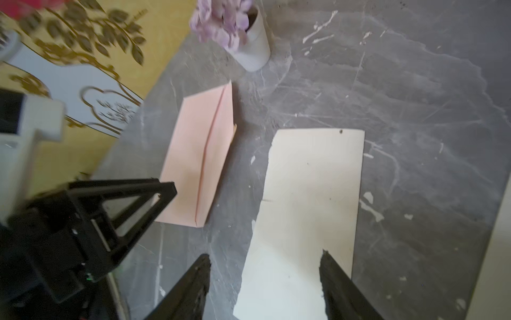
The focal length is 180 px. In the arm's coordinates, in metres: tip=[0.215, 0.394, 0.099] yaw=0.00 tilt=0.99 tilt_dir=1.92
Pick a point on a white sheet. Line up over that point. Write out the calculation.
White sheet: pixel (306, 221)
Spot straight below the gripper: (306, 259)
Gap right in the image ~ 0.003 m
Gap up in the image ~ 0.031 m
Image right, in the arm's axes = (cos(yaw), sin(yaw)) = (cos(0.00), sin(0.00)) = (1.000, 0.000)
Image up, in the arm's axes = (-sin(yaw), cos(yaw)) = (0.000, 1.000)
Move = gap right * image right + gap up * image up = 0.003 * (1.000, 0.000) + 0.031 * (0.000, 1.000) = (0.003, 0.031) m
Goal = tip + move = (0.215, 0.394) + (0.003, 0.031) = (0.218, 0.425) m
Length of the move = sqrt(0.003**2 + 0.031**2) = 0.031 m
Already lined up (within 0.02 m)? 0.031 >= 0.02, so no
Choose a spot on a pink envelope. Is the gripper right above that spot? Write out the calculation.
Pink envelope: pixel (205, 128)
Spot straight below the gripper: (306, 259)
Gap right in the image ~ -0.153 m
Gap up in the image ~ 0.180 m
Image right, in the arm's axes = (cos(yaw), sin(yaw)) = (cos(0.00), sin(0.00)) = (1.000, 0.000)
Image up, in the arm's axes = (-sin(yaw), cos(yaw)) = (0.000, 1.000)
Move = gap right * image right + gap up * image up = -0.153 * (1.000, 0.000) + 0.180 * (0.000, 1.000) = (-0.153, 0.180) m
Goal = tip + move = (0.215, 0.394) + (-0.153, 0.180) = (0.062, 0.574) m
Length of the move = sqrt((-0.153)**2 + 0.180**2) = 0.236 m
Lined up (within 0.02 m)? 0.236 >= 0.02, so no
